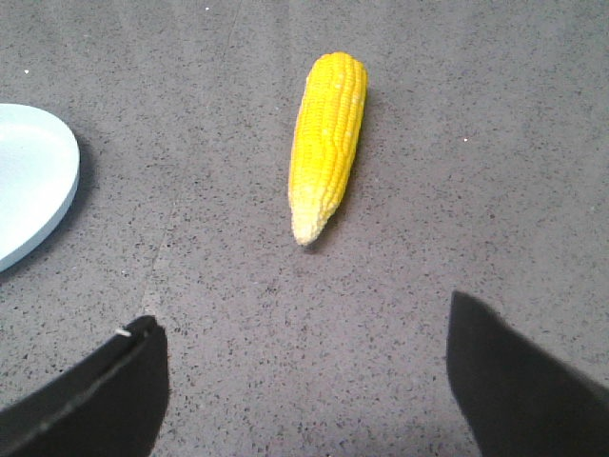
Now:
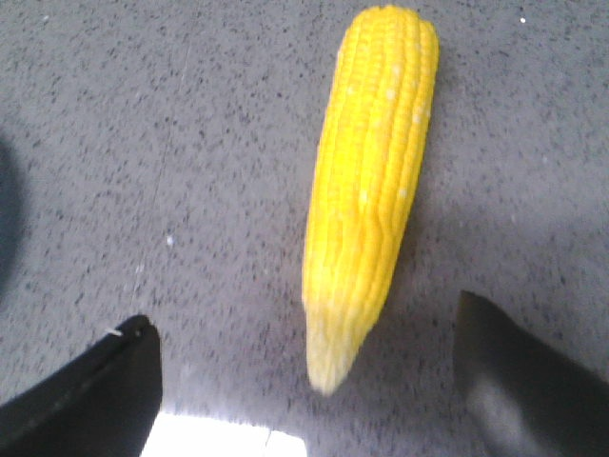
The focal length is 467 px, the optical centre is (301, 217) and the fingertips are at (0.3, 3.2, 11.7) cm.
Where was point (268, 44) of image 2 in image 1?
[263, 90]
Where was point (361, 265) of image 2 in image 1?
[324, 165]
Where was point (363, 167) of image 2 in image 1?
[323, 118]
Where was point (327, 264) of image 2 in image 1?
[304, 166]
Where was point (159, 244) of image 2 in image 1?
[189, 189]
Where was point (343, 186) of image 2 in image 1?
[312, 128]
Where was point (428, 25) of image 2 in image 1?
[359, 63]
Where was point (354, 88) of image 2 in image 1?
[316, 86]
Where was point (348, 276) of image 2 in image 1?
[317, 170]
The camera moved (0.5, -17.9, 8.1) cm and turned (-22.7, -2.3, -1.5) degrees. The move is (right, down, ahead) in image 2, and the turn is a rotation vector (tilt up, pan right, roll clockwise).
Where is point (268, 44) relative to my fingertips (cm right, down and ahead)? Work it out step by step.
In image 1: (263, 90)
Lens distortion: small
With the camera's turn undone = (263, 90) rotated by (22.7, 2.3, 1.5) degrees = (283, -147)
Disparity in y = -147 − 44 = -191 px
Pixels from centre = -147 − 217 = -364 px
Depth = (focal length × move down − pixels from centre × move ahead) ÷ disparity = (467 × (-17.9) − (-364) × 8.1) ÷ (-191) = (-8359.3 − (-2948.4)) ÷ (-191) = -5410.9 ÷ (-191) = 28.3 cm
Right of the camera = (x − centre x) × depth ÷ focal length = (268 − 301) × 28.3 ÷ 467 = -2.0 cm
Down from the camera = (y − centre y) × depth ÷ focal length = (44 − 217) × 28.3 ÷ 467 = -10.5 cm
Offset = (right, down, depth) − fingertips = (-2.0, -10.5, 28.3) − (0.3, 3.2, 11.7) = (-2.3, -13.7, 16.6) cm
Is that point where the fingertips would close? no
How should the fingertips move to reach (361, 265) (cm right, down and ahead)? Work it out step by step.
In image 1: (324, 165)
Lens distortion: small
With the camera's turn undone = (324, 165) rotated by (22.7, 2.3, 1.5) degrees = (352, -42)
Disparity in y = -42 − 265 = -307 px
Pixels from centre = -42 − 217 = -259 px
Depth = (focal length × move down − pixels from centre × move ahead) ÷ disparity = (467 × (-17.9) − (-259) × 8.1) ÷ (-307) = (-8359.3 − (-2097.9)) ÷ (-307) = -6261.4 ÷ (-307) = 20.4 cm
Right of the camera = (x − centre x) × depth ÷ focal length = (361 − 301) × 20.4 ÷ 467 = 2.6 cm
Down from the camera = (y − centre y) × depth ÷ focal length = (265 − 217) × 20.4 ÷ 467 = 2.1 cm
Offset = (right, down, depth) − fingertips = (2.6, 2.1, 20.4) − (0.3, 3.2, 11.7) = (2.3, -1.1, 8.7) cm
Is that point where the fingertips would close? no
